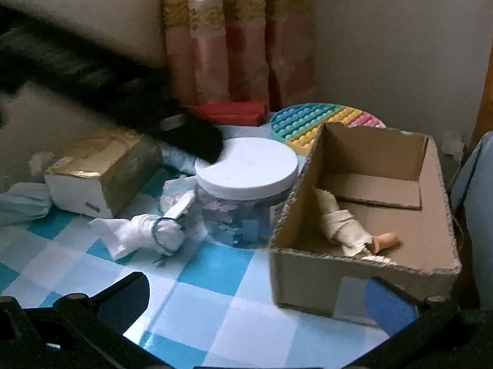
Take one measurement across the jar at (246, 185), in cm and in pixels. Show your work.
Real size ≈ 11.2 cm
Endpoints: (246, 137), (246, 247)
Apparent size = 247 − 137 = 110 px
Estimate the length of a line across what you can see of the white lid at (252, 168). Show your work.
Real size ≈ 9.1 cm
Endpoints: (195, 168), (297, 168)
Apparent size = 297 − 195 = 102 px
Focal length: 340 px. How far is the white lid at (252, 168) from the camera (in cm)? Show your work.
Distance from the camera = focal length × real size ÷ apparent size = 340 × 9.1 ÷ 102 = 30.3 cm
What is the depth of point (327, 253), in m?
0.301
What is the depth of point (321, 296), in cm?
23.6
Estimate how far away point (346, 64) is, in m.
1.108
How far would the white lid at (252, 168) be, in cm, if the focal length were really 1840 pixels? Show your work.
Distance from the camera = focal length × real size ÷ apparent size = 1840 × 9.1 ÷ 102 = 164.2 cm
